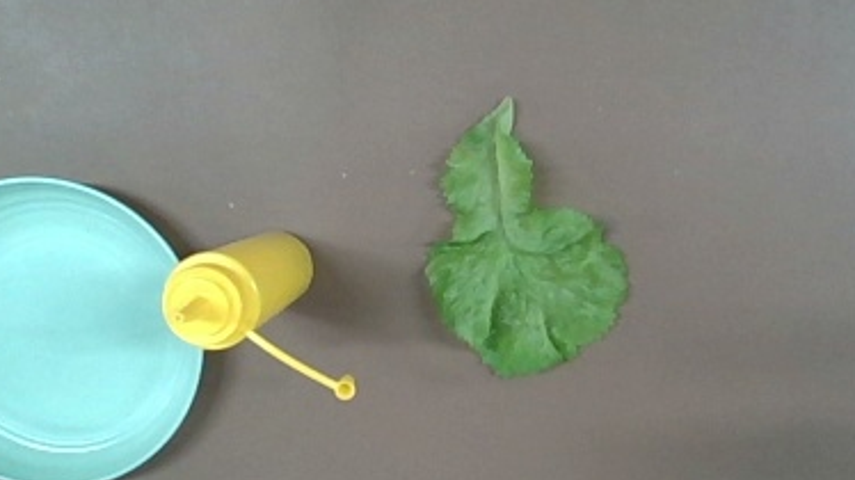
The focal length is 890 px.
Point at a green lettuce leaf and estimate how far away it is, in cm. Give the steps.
Location: (531, 282)
Opposite edges: (446, 167), (578, 351)
Span in pixels = √((578 - 446)² + (351 - 167)²) = 226 px
Real span ≈ 14.3 cm
Distance from the camera = focal length · real span / span in pixels = 890 · 14.3 / 226 = 56.3 cm
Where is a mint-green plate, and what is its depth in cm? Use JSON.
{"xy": [37, 362], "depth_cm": 56.6}
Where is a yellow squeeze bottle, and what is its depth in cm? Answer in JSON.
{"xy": [220, 293], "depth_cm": 41.2}
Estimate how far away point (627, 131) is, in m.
0.551
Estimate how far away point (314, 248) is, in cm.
56.3
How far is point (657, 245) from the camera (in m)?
0.562
